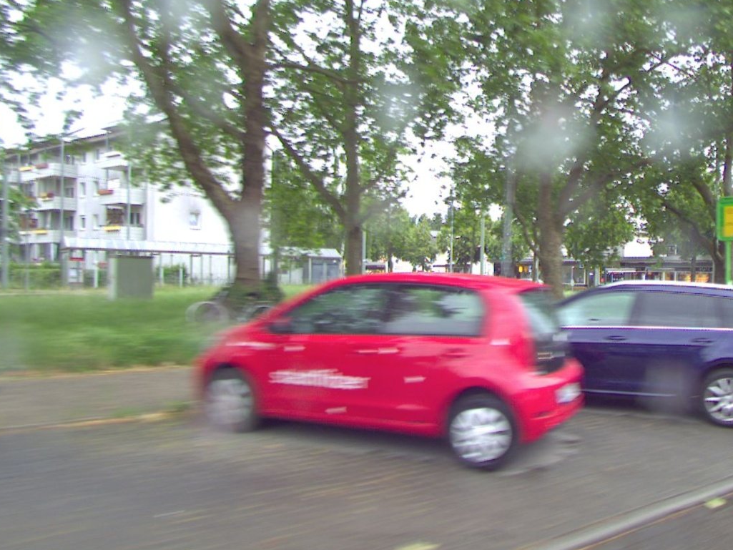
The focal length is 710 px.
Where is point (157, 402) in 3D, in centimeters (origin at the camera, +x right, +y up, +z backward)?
(-213, -126, -761)

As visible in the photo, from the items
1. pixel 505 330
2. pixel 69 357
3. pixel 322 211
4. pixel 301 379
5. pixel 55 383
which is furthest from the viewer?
pixel 322 211

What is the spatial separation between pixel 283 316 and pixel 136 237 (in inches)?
2044

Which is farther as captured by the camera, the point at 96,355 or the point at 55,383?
the point at 96,355

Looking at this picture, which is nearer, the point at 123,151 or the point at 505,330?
the point at 505,330

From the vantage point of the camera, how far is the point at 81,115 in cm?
2108

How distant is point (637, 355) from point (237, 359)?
13.8 feet

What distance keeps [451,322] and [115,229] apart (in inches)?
2072

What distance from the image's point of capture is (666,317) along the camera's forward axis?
7.48 m

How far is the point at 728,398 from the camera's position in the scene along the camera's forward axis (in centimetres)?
717

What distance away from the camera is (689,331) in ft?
24.0

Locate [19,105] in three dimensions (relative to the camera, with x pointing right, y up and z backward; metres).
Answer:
(-9.14, 4.33, -20.19)

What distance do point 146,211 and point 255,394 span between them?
169 ft

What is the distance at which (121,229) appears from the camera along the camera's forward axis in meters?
54.5

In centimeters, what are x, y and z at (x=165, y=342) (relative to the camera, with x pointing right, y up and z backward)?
(-276, -91, -1026)

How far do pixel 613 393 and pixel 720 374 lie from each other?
116 cm

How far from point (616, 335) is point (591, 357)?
0.36m

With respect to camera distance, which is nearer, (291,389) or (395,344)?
(395,344)

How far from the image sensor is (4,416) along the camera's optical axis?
6784 mm

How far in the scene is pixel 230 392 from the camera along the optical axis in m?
6.54

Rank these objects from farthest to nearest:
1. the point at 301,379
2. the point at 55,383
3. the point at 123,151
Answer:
the point at 123,151
the point at 55,383
the point at 301,379

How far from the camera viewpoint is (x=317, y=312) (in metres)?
6.34

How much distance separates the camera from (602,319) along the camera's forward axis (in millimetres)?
7821
